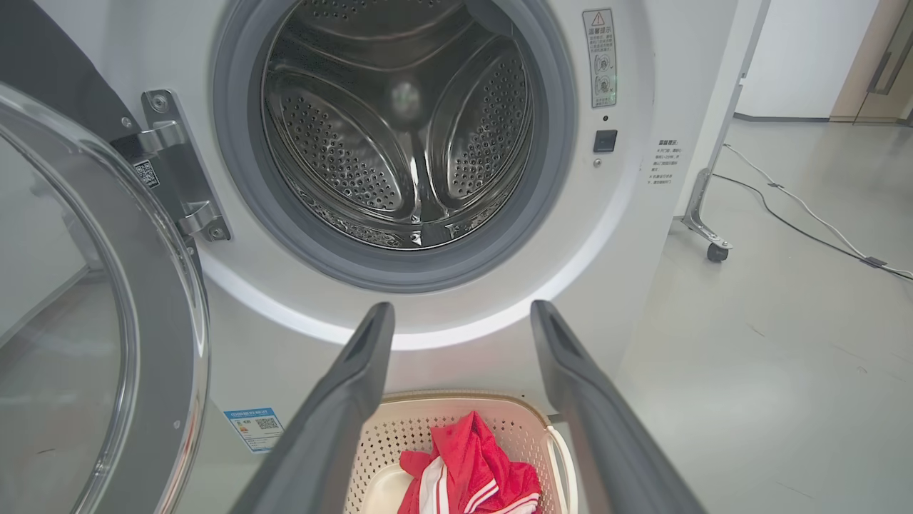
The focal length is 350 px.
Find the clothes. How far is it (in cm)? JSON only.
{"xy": [470, 470], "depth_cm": 37.8}
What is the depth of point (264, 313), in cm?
36.8
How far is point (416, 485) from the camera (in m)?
0.426
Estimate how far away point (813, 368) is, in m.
0.631
